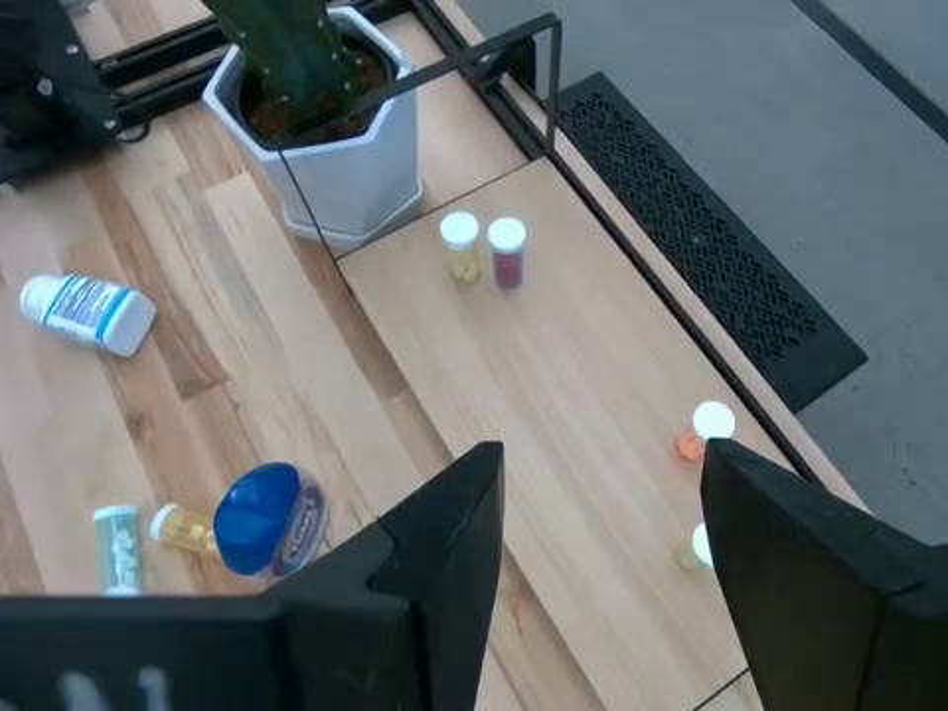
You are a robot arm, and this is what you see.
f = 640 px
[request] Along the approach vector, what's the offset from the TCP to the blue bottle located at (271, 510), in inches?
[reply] 9.2 inches
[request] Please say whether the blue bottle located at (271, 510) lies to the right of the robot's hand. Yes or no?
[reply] No
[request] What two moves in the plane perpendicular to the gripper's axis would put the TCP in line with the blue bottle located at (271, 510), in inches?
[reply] 6.9 inches left, 6.6 inches down
